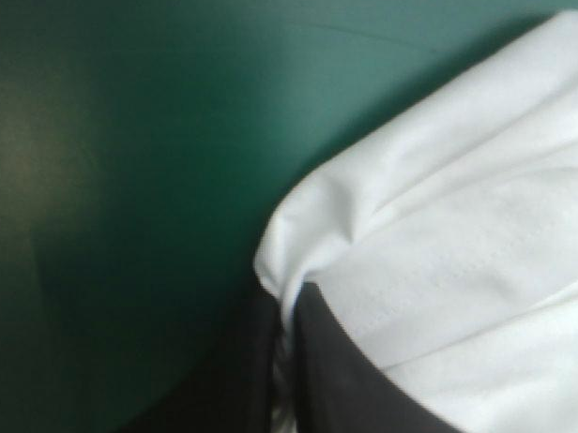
Measured in 3D, the distance from point (246, 169) to the cloth located at (436, 246) is 2.0 inches.
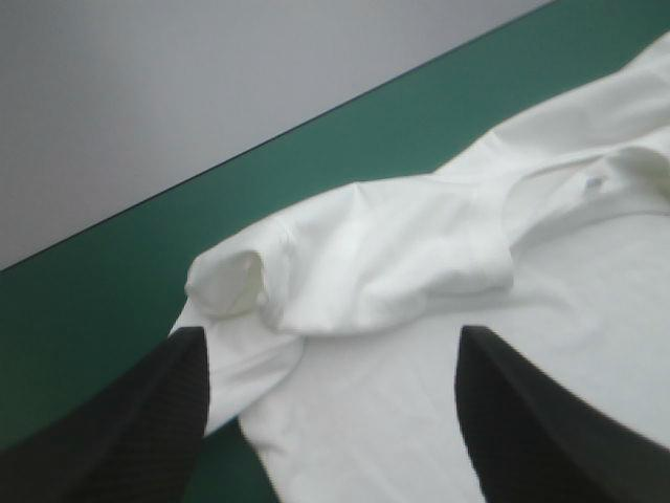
Measured in 3D, the distance from the sleeve located at (345, 267) to point (543, 424) is 10.7 inches.
